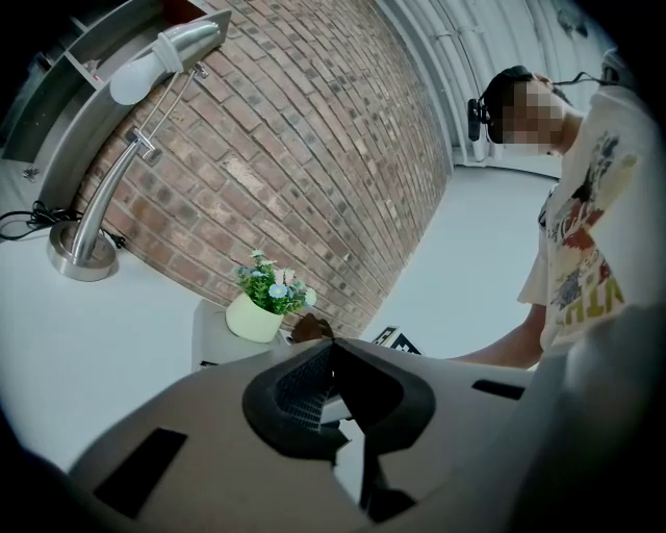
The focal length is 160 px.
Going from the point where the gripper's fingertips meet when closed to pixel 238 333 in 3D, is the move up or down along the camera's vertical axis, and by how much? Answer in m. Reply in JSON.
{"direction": "down", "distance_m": 0.093}

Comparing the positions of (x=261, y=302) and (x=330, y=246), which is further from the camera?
(x=330, y=246)

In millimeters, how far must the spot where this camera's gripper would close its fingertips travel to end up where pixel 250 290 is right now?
271

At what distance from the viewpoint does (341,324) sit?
31.96 inches

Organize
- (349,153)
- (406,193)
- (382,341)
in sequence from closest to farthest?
(382,341) < (349,153) < (406,193)

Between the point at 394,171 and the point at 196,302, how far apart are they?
3.158ft

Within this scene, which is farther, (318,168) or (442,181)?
(442,181)

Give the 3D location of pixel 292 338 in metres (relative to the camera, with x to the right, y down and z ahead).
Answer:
(-0.148, 0.297, 0.570)

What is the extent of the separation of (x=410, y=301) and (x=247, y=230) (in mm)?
967

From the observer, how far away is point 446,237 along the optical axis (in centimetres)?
98.7

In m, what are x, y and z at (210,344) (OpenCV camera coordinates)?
(-0.202, 0.137, 0.210)

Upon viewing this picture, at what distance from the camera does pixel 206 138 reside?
27.0 cm

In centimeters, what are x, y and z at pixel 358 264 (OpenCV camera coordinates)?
(13.1, 1.0, 74.2)

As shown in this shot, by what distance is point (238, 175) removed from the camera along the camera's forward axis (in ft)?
1.155

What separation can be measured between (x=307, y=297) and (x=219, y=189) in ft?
1.163

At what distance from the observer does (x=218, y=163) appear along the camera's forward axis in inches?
12.25

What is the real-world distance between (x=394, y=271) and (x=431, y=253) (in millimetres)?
317

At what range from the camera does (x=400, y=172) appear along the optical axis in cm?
72.6

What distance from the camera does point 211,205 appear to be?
0.337 meters

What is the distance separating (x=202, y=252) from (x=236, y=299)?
0.179m

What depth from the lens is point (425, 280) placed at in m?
0.938

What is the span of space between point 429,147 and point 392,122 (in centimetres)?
46.8

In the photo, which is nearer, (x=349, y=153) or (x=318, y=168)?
(x=318, y=168)

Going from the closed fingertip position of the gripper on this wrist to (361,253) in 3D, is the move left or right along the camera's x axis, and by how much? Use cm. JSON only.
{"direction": "right", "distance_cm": 13.6}

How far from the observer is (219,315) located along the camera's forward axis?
295 millimetres

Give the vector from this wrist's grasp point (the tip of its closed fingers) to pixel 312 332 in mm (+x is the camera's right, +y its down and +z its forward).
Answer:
(-74, 201, 432)

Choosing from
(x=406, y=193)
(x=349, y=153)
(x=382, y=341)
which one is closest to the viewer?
(x=382, y=341)
